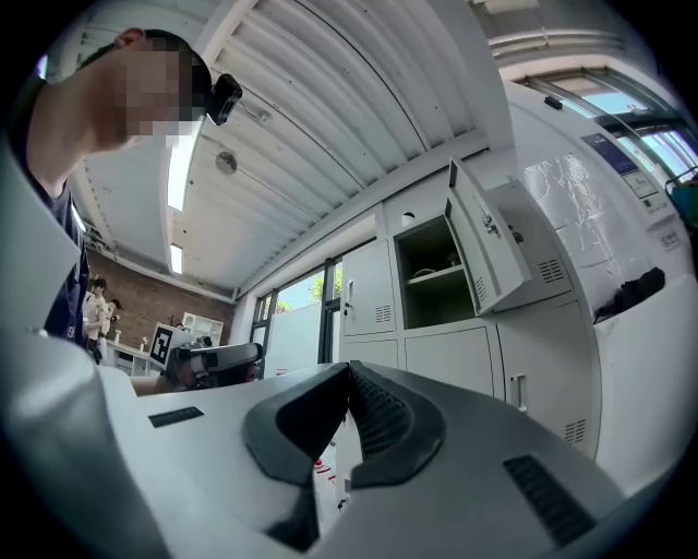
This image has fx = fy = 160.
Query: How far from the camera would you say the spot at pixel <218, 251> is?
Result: Roughly 2581 millimetres.
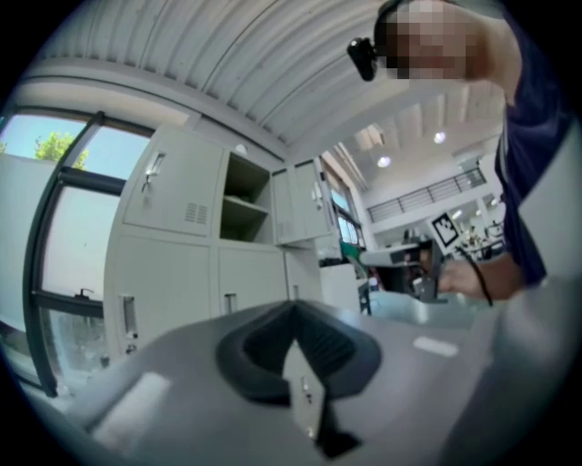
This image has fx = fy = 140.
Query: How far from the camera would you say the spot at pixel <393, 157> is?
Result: Roughly 4788 millimetres.
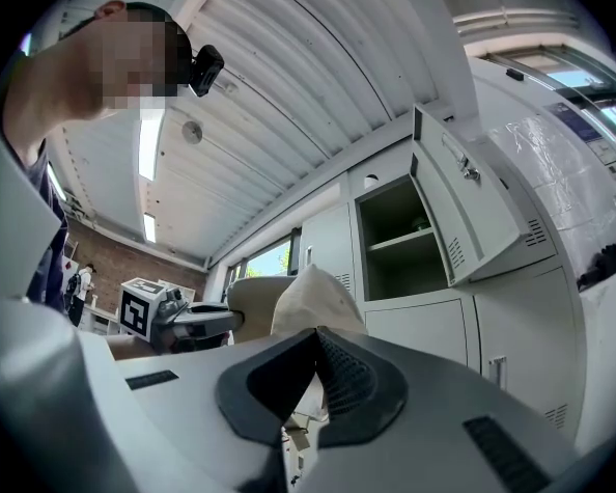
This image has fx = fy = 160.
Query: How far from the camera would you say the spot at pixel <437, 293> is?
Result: Roughly 310 millimetres.
